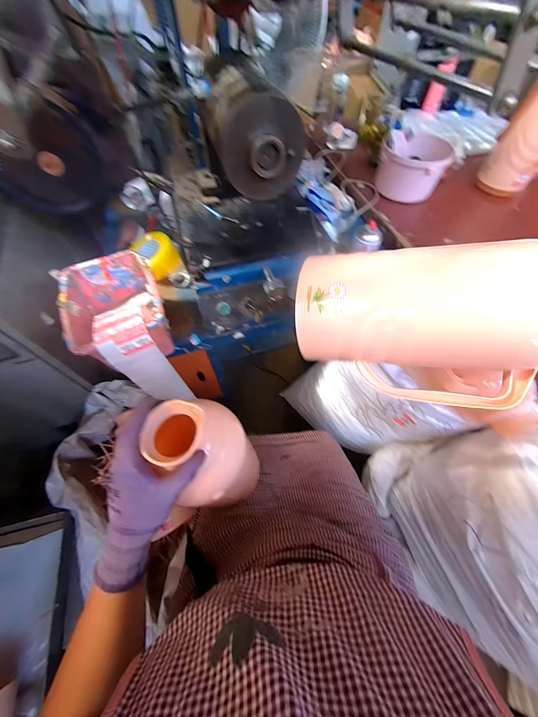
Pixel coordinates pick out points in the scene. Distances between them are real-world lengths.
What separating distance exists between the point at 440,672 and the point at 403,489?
49.1 cm

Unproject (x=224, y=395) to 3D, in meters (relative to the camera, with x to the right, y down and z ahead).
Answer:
(-0.155, 0.129, 0.913)

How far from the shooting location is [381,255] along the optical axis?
0.31 meters

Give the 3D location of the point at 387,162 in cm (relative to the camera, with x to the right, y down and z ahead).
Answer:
(34.9, -57.6, 76.9)

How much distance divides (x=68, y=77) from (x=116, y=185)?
216 millimetres

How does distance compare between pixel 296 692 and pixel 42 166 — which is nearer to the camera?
pixel 296 692

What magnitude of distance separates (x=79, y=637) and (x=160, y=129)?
145.3 cm

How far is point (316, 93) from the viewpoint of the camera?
115.9cm

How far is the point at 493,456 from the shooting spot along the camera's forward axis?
47.4 cm

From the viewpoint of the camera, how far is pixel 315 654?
200mm

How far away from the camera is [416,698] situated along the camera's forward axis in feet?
0.57

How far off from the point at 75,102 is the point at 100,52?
122mm

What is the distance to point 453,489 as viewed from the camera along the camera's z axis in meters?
0.49

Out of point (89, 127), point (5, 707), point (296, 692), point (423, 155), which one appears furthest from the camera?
point (423, 155)

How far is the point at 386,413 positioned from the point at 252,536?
1.238 feet

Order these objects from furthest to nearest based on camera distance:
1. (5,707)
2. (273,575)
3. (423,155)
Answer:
1. (423,155)
2. (5,707)
3. (273,575)

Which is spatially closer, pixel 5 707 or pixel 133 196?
pixel 5 707

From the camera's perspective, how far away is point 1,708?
41.5 centimetres

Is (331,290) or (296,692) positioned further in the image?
(331,290)

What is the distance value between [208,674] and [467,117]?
1.56m

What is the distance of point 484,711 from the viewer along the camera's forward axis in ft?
0.54

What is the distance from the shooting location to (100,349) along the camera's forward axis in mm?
457

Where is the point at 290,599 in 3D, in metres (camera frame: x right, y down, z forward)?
(0.020, 0.229, 0.249)
